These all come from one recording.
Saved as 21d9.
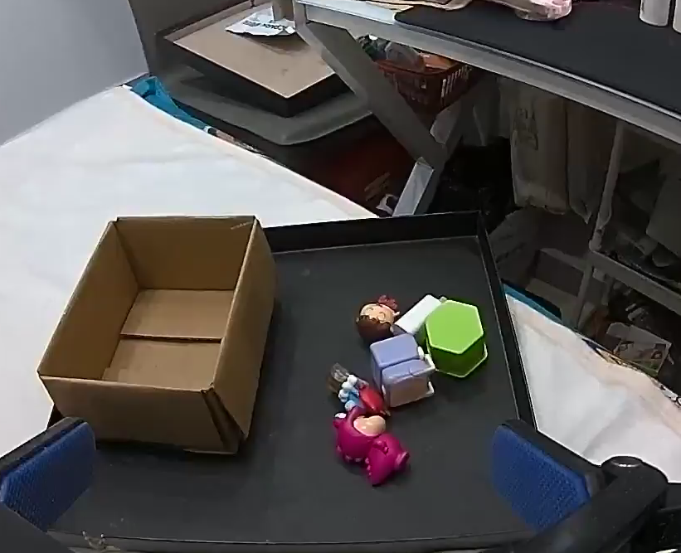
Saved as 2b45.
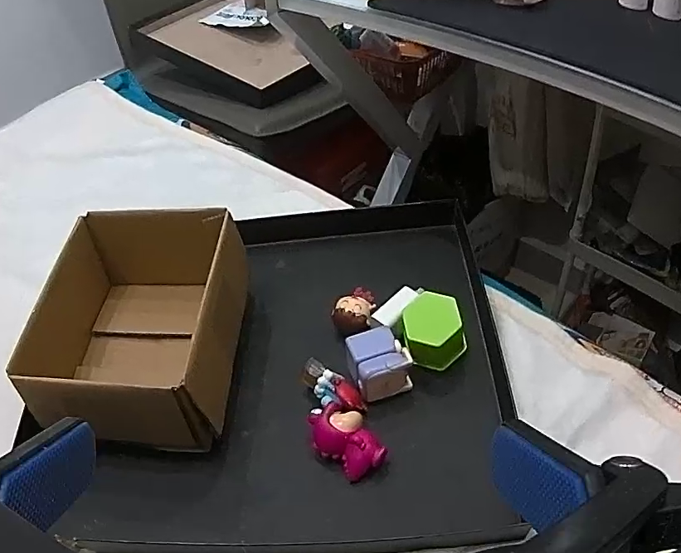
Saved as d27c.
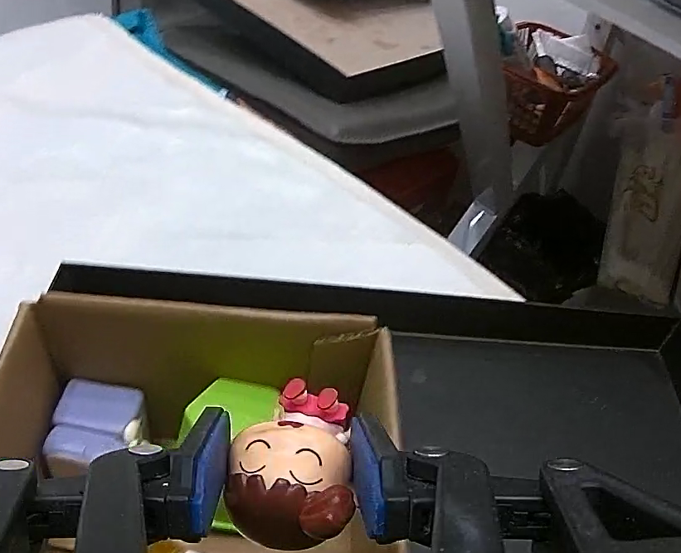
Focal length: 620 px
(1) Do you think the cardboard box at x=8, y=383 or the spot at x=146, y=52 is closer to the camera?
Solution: The cardboard box at x=8, y=383.
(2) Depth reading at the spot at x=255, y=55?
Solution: Roughly 0.722m.
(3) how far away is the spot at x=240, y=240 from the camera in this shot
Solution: Roughly 0.421m.
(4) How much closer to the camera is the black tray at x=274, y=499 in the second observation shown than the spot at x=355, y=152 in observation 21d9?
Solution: 0.607m.
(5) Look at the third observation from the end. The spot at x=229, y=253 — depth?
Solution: Roughly 0.581m.
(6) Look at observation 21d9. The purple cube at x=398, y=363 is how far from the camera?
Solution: Roughly 0.496m.
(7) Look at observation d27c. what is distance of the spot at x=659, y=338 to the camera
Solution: Roughly 0.392m.
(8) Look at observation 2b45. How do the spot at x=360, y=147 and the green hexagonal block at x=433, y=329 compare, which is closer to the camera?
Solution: The green hexagonal block at x=433, y=329.
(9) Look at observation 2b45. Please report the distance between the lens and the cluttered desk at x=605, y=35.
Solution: Roughly 0.483m.
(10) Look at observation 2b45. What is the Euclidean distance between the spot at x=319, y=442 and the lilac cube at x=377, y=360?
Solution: Roughly 0.079m.
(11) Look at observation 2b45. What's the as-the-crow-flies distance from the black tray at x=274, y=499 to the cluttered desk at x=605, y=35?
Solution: Roughly 0.478m.
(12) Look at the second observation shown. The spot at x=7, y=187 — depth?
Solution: Roughly 0.789m.
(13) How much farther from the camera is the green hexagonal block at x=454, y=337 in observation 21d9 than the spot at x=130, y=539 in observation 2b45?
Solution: 0.079m.
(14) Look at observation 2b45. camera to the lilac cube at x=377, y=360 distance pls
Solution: Roughly 0.483m.
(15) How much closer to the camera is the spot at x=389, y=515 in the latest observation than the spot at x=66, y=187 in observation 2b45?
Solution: 0.677m.
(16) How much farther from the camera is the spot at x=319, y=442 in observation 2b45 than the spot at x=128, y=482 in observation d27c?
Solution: 0.376m.
